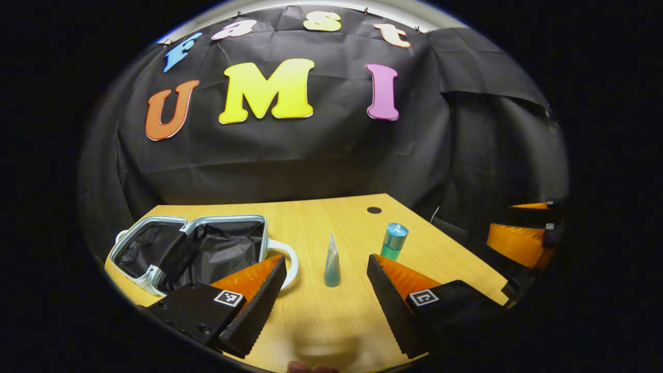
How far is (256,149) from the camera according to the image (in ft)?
1.676

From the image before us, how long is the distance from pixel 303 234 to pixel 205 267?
10.67 inches

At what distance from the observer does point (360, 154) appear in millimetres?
604

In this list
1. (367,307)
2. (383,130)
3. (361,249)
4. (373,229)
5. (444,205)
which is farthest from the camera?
(444,205)

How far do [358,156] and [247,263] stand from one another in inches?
20.99

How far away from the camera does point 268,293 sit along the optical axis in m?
0.084

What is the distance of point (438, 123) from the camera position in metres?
0.592

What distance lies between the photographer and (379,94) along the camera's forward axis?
52.4 centimetres

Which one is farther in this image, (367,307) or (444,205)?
(444,205)

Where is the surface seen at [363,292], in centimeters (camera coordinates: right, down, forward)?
(5.9, 21.5, 23.7)

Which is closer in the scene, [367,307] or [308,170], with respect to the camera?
[367,307]

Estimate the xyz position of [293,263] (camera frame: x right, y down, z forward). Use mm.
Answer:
(-66, 152, 258)

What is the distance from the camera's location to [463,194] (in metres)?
0.555

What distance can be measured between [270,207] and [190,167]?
377 millimetres

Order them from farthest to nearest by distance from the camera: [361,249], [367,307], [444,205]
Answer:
[444,205] > [361,249] > [367,307]

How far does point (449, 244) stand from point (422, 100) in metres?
0.669

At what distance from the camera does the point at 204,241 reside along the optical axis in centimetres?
31.1

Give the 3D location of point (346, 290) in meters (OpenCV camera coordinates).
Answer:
(0.029, 0.211, 0.244)

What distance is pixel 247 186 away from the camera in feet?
1.803

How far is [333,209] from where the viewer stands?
553mm

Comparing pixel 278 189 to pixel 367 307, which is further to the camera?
pixel 278 189

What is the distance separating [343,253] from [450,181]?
663mm

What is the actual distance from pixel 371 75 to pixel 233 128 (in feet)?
1.869
